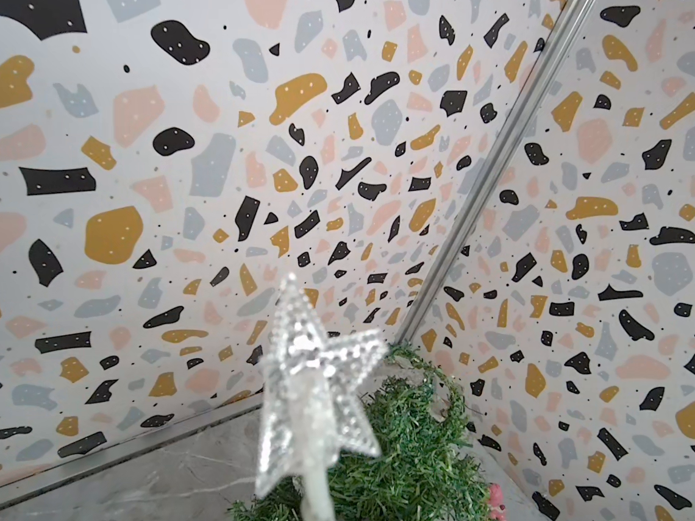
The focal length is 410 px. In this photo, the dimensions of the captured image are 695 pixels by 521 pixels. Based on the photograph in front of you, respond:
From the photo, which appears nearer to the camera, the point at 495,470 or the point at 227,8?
the point at 227,8

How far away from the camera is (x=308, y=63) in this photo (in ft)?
1.546

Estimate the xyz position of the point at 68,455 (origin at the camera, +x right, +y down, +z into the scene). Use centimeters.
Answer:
(-38.1, 25.1, 54.5)

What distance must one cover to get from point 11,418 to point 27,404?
0.022 metres

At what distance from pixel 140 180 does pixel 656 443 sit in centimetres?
80.5

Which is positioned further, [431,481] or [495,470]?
[495,470]

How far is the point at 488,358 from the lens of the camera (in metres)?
0.822

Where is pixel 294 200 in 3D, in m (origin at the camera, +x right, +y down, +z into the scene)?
(-0.070, -0.071, 0.563)

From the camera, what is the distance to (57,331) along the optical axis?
1.442ft

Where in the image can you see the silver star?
[317,388]

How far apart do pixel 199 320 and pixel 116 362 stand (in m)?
0.111

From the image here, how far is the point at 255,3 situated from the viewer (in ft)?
1.330

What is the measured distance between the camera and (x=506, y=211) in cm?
77.0

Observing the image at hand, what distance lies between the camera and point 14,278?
1.263ft

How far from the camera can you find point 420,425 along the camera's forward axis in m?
0.265

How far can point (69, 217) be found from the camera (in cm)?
39.0

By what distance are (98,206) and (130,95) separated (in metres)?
0.102

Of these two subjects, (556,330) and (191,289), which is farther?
(556,330)
